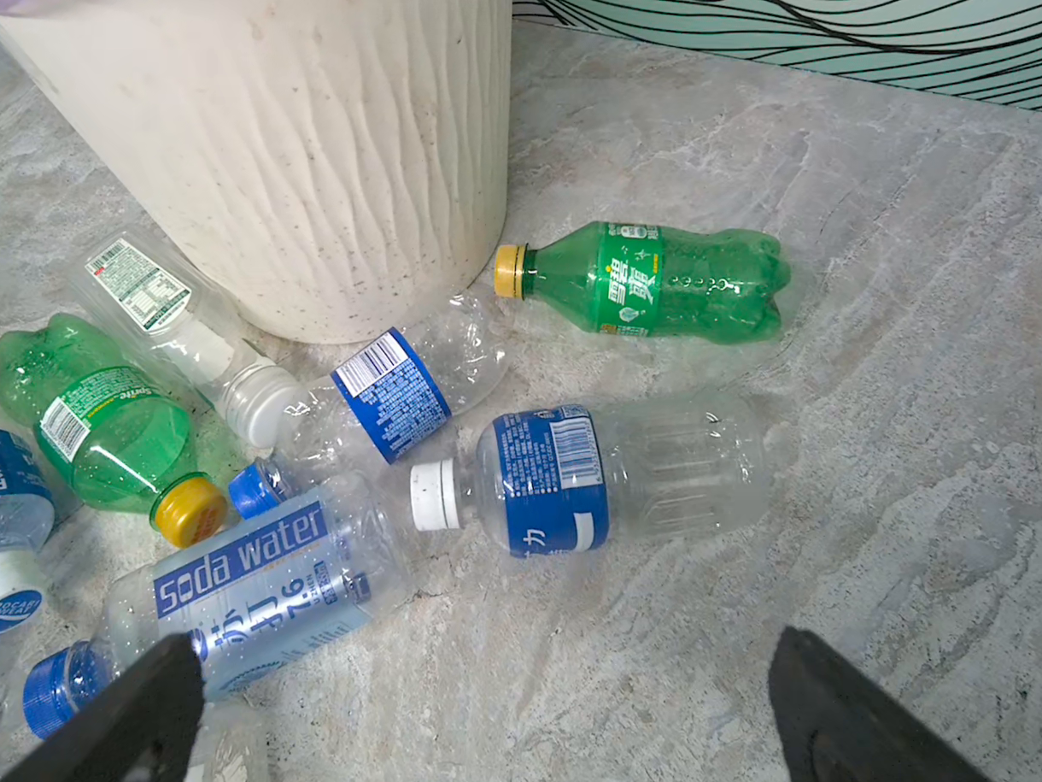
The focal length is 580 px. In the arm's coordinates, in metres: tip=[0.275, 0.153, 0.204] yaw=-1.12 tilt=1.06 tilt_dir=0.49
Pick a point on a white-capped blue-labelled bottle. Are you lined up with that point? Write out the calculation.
White-capped blue-labelled bottle: pixel (582, 478)
Going straight down, the gripper lands at: (508, 720)
Offset right in the image ≈ 0.036 m
Offset up in the image ≈ 0.081 m
Image right, in the arm's axes = (cos(yaw), sin(yaw)) = (cos(-1.12), sin(-1.12)) = (0.436, -0.900)
Image up, in the arm's axes = (-sin(yaw), cos(yaw)) = (0.900, 0.436)
Move = offset right × image right + offset up × image up = 0.036 × (0.436, -0.900) + 0.081 × (0.900, 0.436) = (0.089, 0.003) m
Target = tip + move = (0.275, 0.153) + (0.089, 0.003) = (0.364, 0.156) m
Length of the move = √(0.089² + 0.003²) = 0.089 m
Lined up (within 0.02 m)? 0.089 ≥ 0.02, so no
